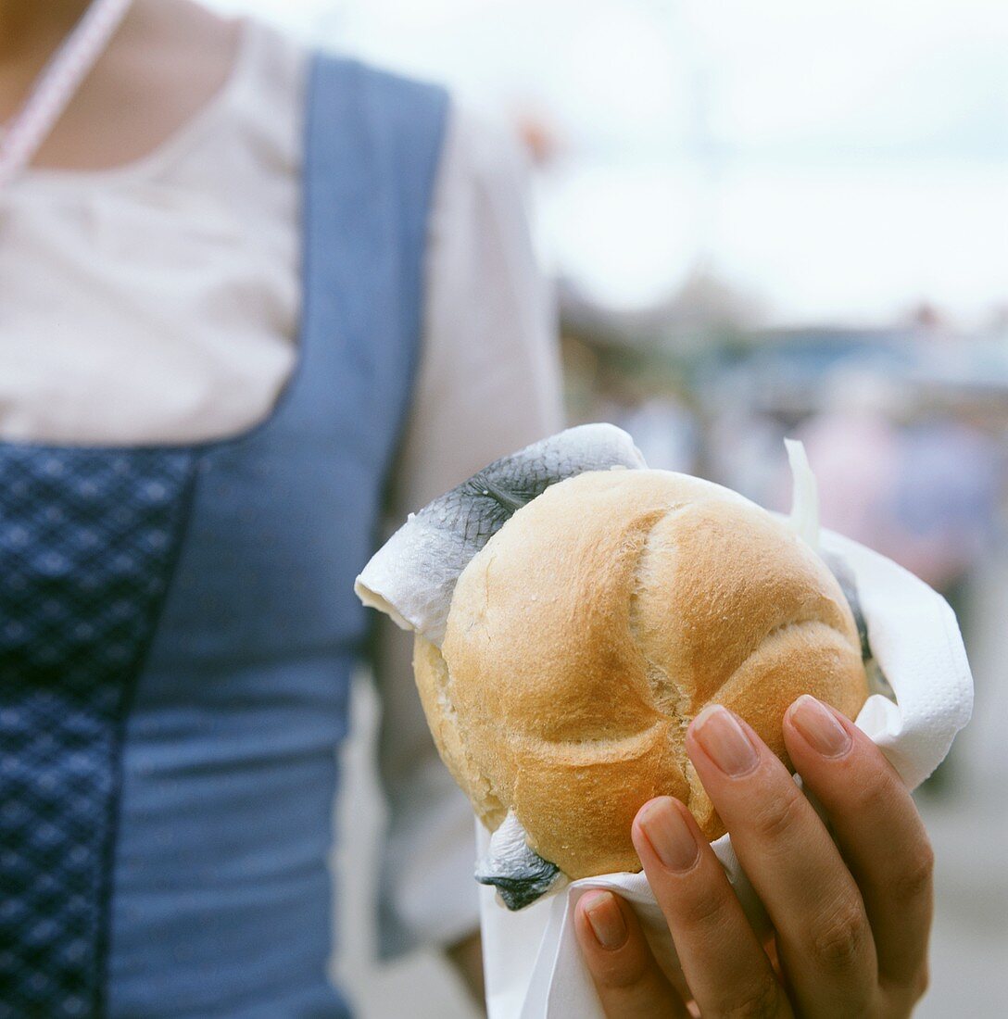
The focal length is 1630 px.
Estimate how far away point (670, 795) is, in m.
0.357
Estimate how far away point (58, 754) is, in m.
0.496
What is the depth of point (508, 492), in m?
0.376
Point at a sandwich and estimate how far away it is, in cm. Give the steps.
Pixel: (604, 641)
Edges: (429, 719), (816, 547)
Size in pixels = sqrt((816 - 429)**2 + (719 - 547)**2) = 424 px
Real size ~ 9.3 cm
Depth = focal length * real size / size in pixels = 1630 * 9.3 / 424 = 35.8 cm
